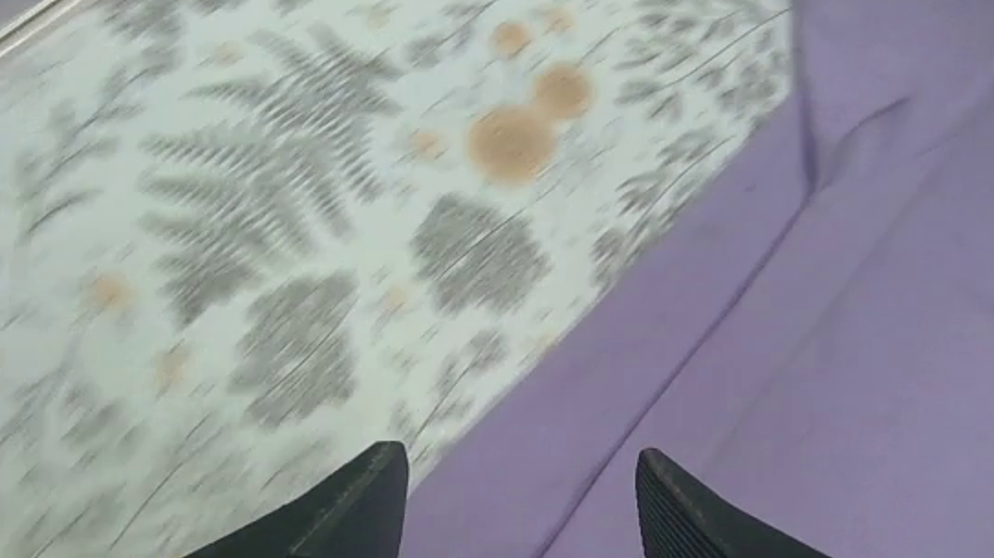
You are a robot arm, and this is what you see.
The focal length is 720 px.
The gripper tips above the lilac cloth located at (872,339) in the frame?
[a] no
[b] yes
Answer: [a] no
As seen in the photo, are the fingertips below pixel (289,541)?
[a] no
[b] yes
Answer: [a] no
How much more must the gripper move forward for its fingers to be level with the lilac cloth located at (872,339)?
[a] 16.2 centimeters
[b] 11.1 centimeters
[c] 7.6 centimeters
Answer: [a] 16.2 centimeters
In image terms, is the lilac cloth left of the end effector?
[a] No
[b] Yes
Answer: [a] No
